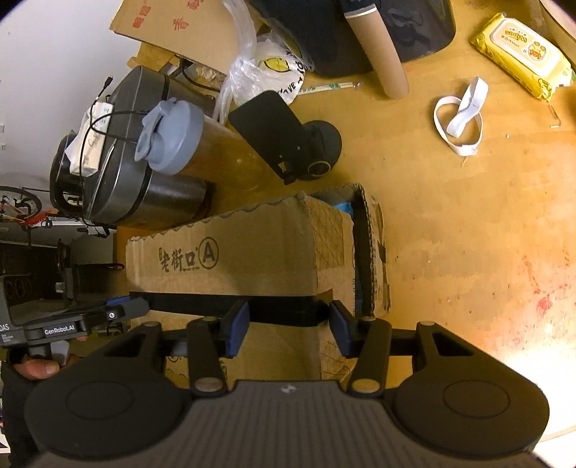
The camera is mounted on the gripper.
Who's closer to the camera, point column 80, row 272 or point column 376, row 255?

Point column 376, row 255

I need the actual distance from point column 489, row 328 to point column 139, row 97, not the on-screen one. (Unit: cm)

51.2 cm

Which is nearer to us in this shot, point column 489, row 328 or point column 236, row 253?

Point column 236, row 253

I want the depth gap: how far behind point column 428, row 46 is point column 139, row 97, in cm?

5.0 cm

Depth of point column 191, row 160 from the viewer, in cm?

26.7 cm

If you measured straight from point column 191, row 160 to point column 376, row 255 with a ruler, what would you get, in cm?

21.4 cm

